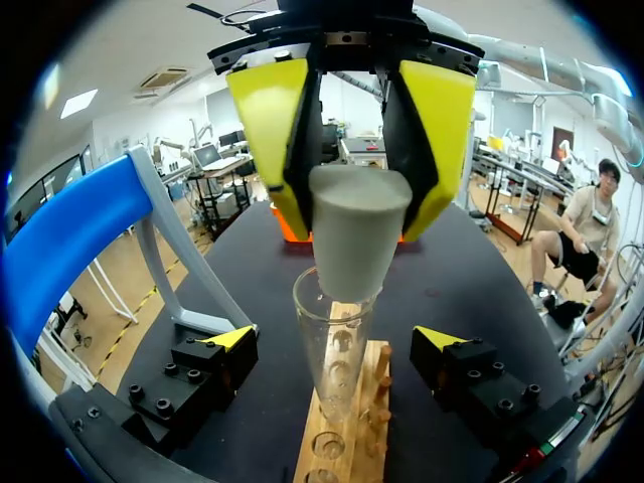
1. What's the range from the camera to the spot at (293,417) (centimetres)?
17.7 cm.
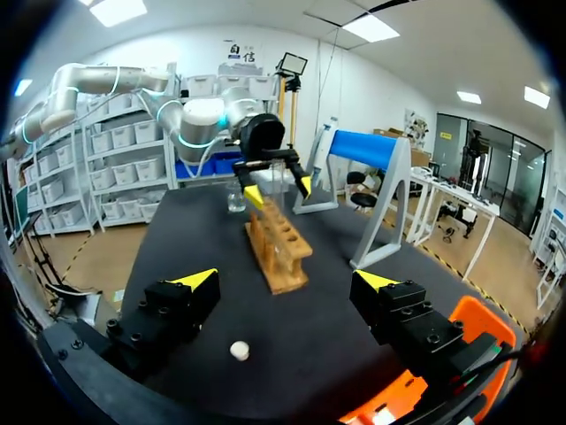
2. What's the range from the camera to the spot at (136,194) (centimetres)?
178.0 cm.
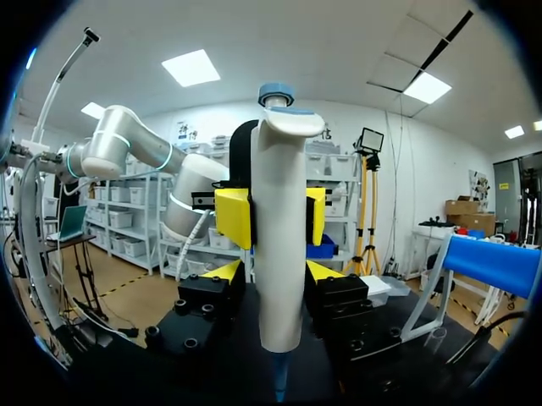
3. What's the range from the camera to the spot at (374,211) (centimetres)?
182.4 cm.
